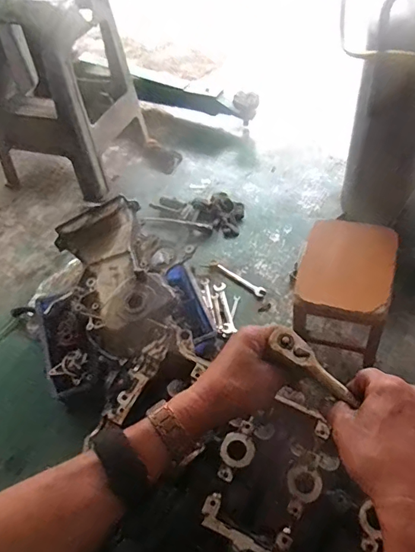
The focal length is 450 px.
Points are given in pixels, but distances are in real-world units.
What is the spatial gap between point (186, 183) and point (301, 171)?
0.453 metres

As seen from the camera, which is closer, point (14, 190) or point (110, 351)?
point (110, 351)

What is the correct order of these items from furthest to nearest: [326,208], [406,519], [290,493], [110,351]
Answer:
[326,208] → [110,351] → [290,493] → [406,519]

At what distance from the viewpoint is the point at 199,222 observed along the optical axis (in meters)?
1.536

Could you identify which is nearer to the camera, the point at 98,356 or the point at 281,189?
the point at 98,356

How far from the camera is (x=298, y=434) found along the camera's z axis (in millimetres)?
554

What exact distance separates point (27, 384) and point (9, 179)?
877mm

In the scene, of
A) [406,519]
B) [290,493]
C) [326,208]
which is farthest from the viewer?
[326,208]

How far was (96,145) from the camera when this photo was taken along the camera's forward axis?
5.165 ft

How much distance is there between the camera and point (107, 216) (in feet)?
4.182

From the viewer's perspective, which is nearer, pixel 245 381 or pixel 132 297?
pixel 245 381

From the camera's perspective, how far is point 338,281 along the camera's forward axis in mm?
1258

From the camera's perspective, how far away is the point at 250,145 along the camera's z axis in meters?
1.874

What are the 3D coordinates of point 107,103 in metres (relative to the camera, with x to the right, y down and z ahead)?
(-0.376, -0.657, 1.748)

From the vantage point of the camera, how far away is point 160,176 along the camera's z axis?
1750 mm

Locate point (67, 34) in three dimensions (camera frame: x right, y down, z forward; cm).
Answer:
(-41.5, -72.1, 138.2)

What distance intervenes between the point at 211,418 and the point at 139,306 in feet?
2.395

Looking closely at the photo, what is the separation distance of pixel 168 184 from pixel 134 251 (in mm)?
568

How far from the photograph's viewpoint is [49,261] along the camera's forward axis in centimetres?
151.8

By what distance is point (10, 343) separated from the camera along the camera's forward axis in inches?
52.06

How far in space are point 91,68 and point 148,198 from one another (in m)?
0.854

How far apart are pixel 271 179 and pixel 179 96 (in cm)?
54.2

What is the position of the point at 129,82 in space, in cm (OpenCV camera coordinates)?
(-28.0, -70.7, 166.8)
